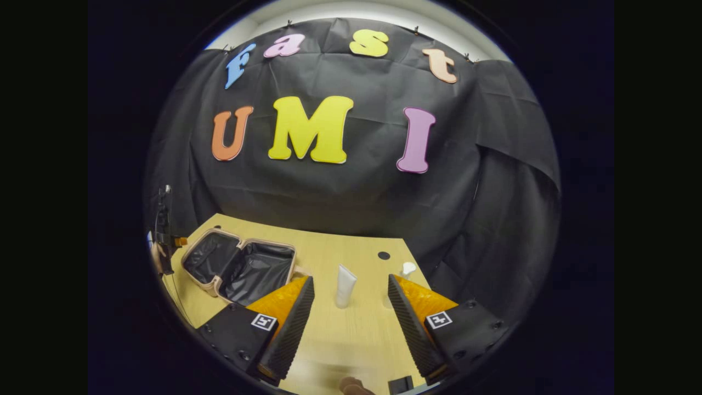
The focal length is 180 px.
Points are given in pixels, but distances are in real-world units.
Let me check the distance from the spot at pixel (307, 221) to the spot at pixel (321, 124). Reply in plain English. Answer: They're about 19.6 inches apart.
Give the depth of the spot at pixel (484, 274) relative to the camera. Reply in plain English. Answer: Roughly 26.3 inches from the viewpoint.
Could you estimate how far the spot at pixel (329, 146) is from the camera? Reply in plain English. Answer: I'd say 26.1 inches.
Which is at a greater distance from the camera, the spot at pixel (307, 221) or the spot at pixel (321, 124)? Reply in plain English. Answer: The spot at pixel (307, 221), it's more distant.
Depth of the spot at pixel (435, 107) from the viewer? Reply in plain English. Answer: That's 23.8 inches.
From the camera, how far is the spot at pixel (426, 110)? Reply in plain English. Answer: It's roughly 24.0 inches from the lens.
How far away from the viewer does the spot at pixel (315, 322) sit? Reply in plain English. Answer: Roughly 14.0 inches from the viewpoint.
